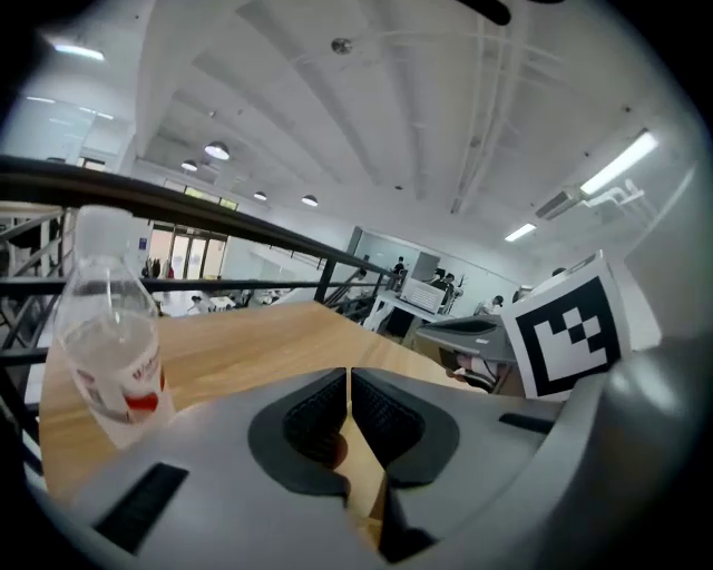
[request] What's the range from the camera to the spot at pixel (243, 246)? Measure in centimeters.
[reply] Its depth is about 607.1 centimeters.
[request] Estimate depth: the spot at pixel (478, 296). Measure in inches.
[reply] About 144.8 inches from the camera.
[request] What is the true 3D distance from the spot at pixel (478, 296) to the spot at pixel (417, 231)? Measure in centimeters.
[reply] Straight line: 240.2 centimeters.
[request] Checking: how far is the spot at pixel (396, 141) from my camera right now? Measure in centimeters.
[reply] Somewhere near 241.0 centimeters.
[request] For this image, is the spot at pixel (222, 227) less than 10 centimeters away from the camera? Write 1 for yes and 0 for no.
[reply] 0
